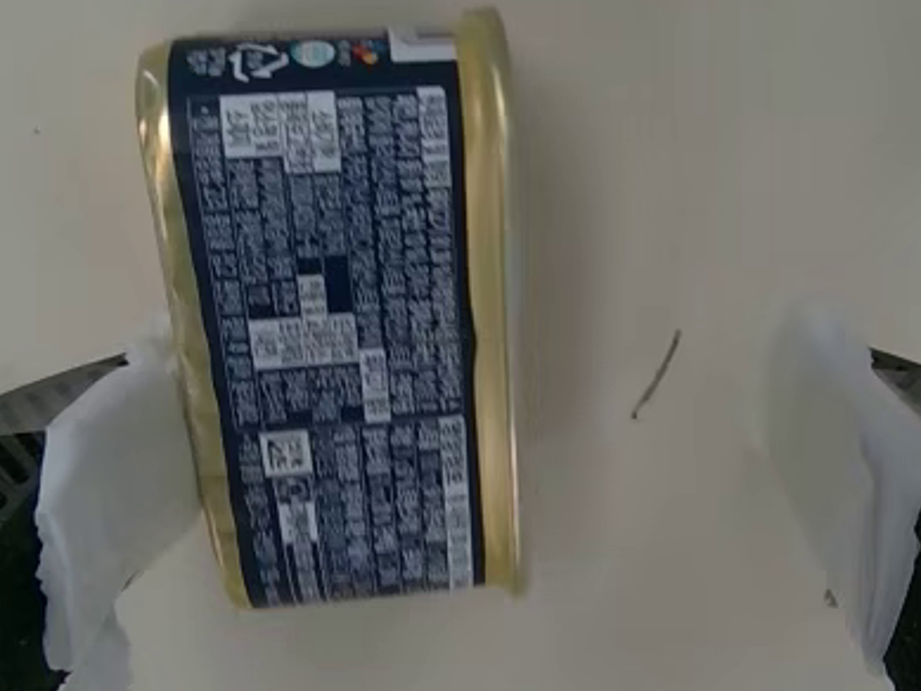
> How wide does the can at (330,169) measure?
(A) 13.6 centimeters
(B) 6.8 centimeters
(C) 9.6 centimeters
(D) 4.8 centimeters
D
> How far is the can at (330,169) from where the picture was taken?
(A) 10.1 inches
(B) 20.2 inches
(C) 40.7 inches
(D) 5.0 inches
D
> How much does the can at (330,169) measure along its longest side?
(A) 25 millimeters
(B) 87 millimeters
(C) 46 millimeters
B
